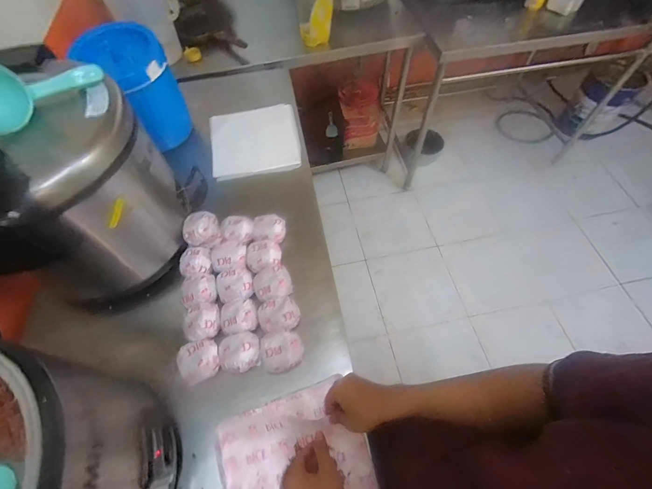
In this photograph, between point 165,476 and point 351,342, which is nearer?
point 165,476

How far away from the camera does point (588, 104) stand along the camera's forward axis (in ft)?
6.416

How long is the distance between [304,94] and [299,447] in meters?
1.851

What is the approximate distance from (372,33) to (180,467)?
175.8 centimetres

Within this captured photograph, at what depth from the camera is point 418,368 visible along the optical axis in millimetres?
1513

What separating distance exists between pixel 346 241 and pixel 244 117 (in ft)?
3.053

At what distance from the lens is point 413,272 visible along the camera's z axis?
1.732 meters

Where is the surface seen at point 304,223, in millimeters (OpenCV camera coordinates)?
(-63, -60, 909)

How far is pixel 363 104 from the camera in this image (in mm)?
1675

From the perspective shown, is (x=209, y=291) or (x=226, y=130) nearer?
(x=209, y=291)

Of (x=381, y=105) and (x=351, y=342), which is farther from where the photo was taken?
(x=381, y=105)

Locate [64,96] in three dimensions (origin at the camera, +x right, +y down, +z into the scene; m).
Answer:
(-0.443, -0.250, 0.538)

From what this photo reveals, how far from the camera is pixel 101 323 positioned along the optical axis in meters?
0.718

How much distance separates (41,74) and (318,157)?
1611 mm

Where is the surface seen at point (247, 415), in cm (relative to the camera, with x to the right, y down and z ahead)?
(-15.1, 32.6, 60.8)

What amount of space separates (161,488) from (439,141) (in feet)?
6.701

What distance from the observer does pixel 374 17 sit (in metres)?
1.463

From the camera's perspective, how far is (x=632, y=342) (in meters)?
1.570

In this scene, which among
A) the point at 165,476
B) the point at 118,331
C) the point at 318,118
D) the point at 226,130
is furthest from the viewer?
the point at 318,118

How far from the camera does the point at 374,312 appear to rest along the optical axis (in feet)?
5.059

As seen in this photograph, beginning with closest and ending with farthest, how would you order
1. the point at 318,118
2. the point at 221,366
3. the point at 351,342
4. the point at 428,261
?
the point at 221,366
the point at 351,342
the point at 428,261
the point at 318,118

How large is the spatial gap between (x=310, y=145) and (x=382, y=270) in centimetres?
94.7

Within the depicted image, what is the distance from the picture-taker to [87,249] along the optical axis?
65.1cm
